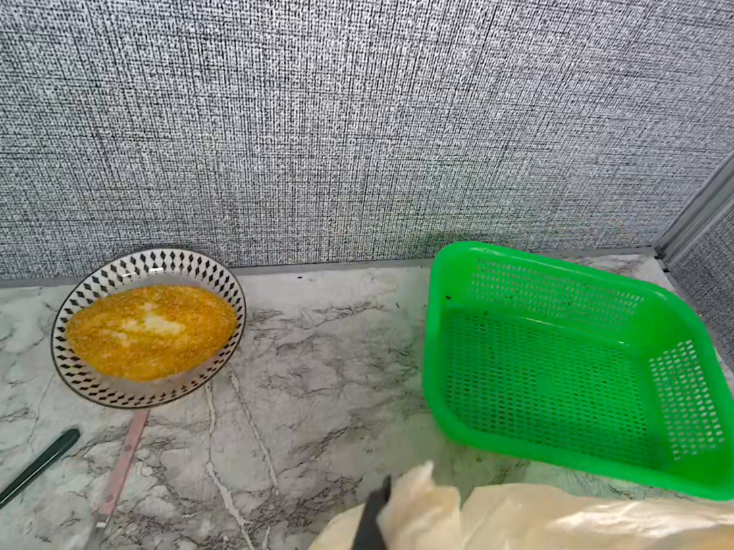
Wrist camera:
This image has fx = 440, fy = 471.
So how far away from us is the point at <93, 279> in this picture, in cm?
54.7
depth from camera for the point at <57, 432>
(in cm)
47.2
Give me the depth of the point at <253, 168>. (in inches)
21.7
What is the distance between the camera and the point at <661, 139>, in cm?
62.4
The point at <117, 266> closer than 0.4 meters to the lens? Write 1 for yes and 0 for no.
0
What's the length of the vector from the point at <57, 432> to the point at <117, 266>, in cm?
18.7
